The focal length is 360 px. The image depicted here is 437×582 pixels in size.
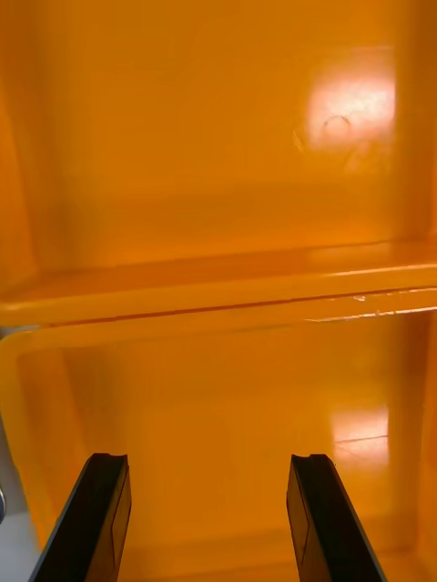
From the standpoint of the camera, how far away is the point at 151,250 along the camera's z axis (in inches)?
10.59

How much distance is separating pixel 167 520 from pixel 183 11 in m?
0.41

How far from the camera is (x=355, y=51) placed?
0.801 ft

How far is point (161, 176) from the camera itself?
0.843ft

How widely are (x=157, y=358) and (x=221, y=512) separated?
0.17 metres

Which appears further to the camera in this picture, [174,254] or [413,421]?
[413,421]

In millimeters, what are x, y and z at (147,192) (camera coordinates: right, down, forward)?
(-46, -71, 259)

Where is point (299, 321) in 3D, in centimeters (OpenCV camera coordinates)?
(5.5, 1.9, 22.0)

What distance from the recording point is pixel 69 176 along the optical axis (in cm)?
25.3

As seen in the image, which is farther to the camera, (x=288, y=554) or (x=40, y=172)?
(x=288, y=554)

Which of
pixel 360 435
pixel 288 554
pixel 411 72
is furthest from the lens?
pixel 288 554

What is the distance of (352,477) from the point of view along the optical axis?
330 mm

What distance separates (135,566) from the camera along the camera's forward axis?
1.116 ft

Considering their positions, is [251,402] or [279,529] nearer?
[251,402]

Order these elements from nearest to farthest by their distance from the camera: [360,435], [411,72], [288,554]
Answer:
[411,72] → [360,435] → [288,554]

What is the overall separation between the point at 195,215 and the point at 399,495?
0.32 metres

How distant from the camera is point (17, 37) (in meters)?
0.23

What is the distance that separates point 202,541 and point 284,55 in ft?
1.36

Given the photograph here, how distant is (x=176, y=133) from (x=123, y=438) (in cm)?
24.8

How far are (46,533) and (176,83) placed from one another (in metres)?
0.32

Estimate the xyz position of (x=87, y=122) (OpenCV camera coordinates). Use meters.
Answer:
(-0.085, -0.116, 0.246)

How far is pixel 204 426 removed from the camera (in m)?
0.31

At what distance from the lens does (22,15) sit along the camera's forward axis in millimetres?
228
